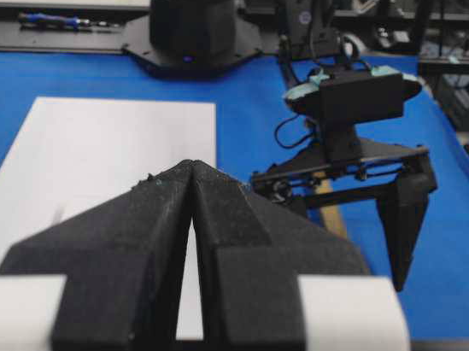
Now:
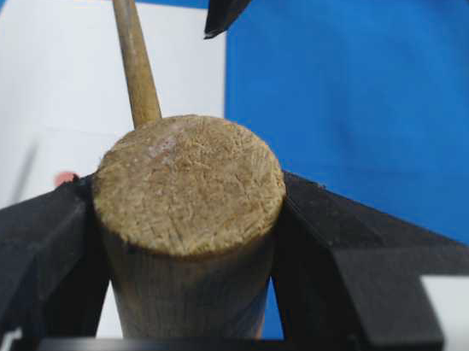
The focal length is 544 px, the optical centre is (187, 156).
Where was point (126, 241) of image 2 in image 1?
moved
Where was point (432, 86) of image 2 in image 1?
hidden
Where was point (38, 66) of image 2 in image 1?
[61, 153]
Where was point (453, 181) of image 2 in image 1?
hidden
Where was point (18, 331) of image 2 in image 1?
on the gripper
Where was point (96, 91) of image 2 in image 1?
[111, 169]
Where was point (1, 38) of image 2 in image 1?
[29, 134]
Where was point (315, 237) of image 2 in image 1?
on the gripper
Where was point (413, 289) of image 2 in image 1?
on the gripper
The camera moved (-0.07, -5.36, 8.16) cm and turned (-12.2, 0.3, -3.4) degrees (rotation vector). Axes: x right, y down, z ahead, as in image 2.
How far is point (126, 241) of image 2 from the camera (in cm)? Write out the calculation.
Same point in image 1: it moved, so can't triangulate
Depth by eye ≈ 10.4 cm
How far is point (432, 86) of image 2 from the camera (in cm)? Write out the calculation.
Same point in image 1: hidden, so can't triangulate
Depth by eye ≈ 50.0 cm
